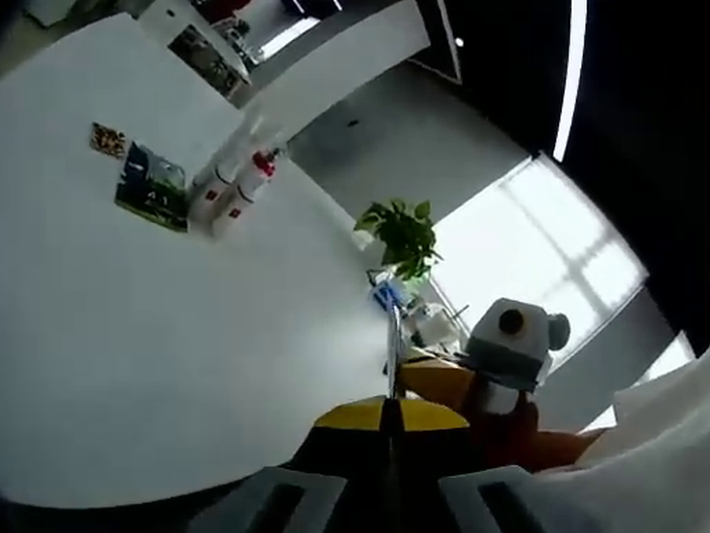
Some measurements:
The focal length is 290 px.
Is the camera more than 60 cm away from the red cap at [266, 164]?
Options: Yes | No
No
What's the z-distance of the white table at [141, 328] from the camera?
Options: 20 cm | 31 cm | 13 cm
20 cm
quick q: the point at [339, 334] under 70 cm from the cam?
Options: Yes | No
Yes
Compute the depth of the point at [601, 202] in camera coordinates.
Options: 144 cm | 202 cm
202 cm
